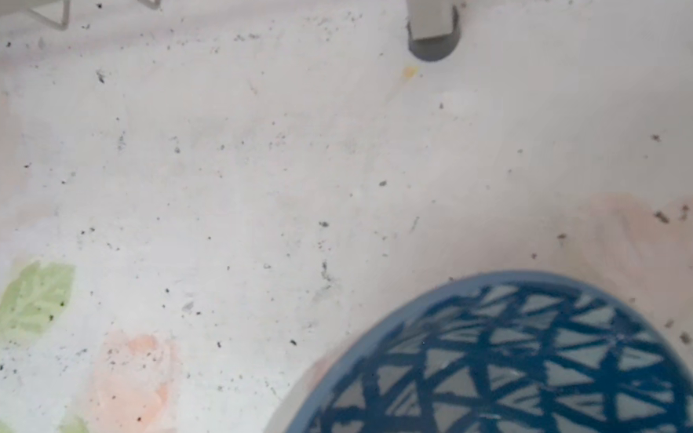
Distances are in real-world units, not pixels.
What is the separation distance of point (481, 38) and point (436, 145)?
3.5 cm

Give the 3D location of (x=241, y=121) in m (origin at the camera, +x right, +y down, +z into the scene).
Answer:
(-0.041, -0.033, 0.198)

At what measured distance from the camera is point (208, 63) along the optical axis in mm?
205

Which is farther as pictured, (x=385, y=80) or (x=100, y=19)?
(x=100, y=19)

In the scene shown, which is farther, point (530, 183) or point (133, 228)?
point (133, 228)

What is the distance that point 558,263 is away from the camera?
0.171 m

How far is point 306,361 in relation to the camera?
0.585ft

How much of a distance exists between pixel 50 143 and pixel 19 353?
8.7cm

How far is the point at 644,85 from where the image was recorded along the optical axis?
17.6cm

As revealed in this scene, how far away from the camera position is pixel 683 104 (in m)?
0.174

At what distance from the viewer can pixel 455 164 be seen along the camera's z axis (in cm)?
18.2

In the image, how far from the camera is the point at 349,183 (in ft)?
0.612

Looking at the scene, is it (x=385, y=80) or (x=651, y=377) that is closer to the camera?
(x=651, y=377)

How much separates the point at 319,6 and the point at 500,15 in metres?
0.060

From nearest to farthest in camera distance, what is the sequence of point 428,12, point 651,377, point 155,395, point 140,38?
1. point 651,377
2. point 428,12
3. point 155,395
4. point 140,38

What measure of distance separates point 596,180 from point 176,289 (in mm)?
141

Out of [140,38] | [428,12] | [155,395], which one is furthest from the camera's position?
[140,38]

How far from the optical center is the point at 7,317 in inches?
8.01

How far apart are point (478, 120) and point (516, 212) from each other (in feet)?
0.098

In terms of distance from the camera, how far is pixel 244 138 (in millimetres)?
197

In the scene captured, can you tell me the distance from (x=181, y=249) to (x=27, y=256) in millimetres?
77

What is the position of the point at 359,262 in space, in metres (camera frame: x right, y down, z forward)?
(0.002, 0.015, 0.181)

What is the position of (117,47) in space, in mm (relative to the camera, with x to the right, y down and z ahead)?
(-98, -67, 215)
